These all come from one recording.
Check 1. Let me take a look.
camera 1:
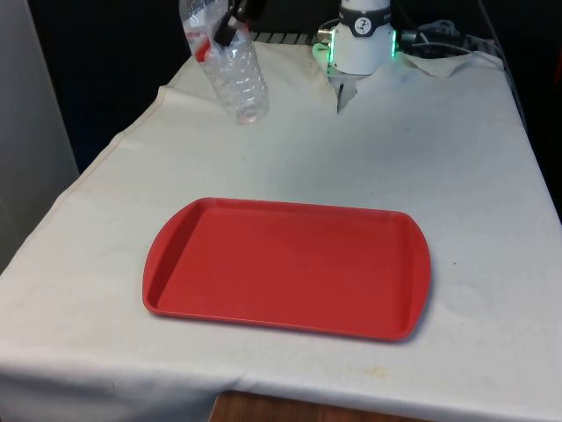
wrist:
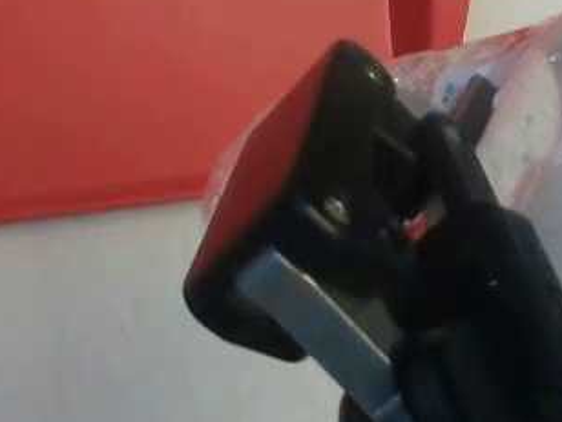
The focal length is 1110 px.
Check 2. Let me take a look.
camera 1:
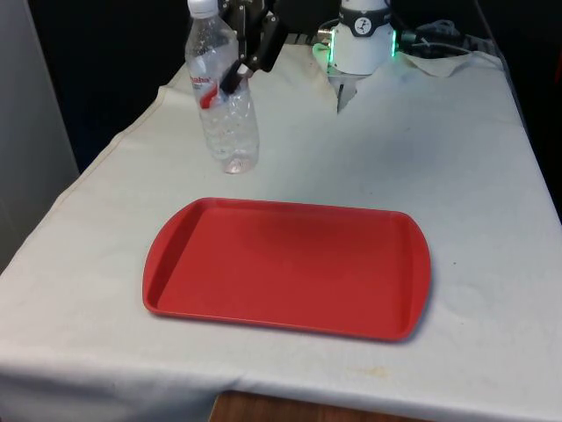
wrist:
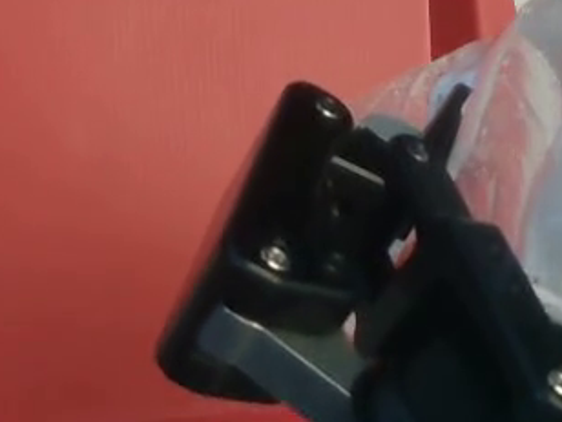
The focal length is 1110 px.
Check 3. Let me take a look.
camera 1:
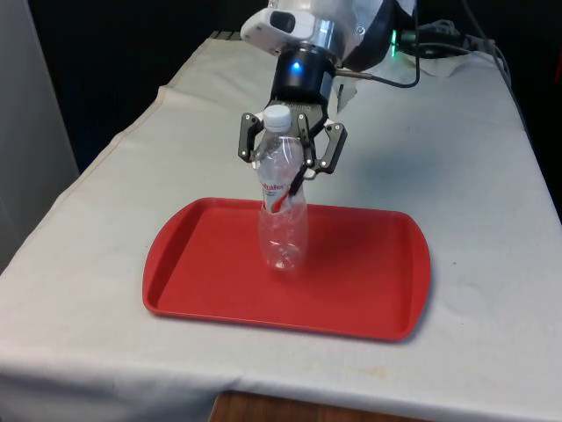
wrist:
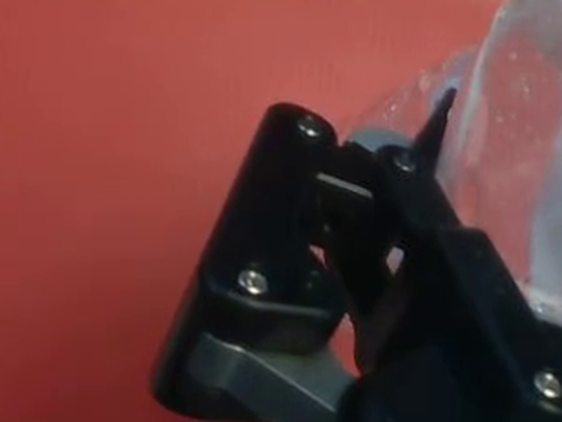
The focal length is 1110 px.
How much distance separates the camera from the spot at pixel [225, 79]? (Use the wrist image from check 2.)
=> roughly 49.5 cm
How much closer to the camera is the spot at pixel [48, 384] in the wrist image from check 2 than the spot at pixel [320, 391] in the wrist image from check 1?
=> 8.6 cm
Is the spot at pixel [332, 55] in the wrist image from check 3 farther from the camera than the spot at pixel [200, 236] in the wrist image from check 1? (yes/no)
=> no
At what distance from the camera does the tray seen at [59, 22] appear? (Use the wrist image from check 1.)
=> roughly 50.9 cm
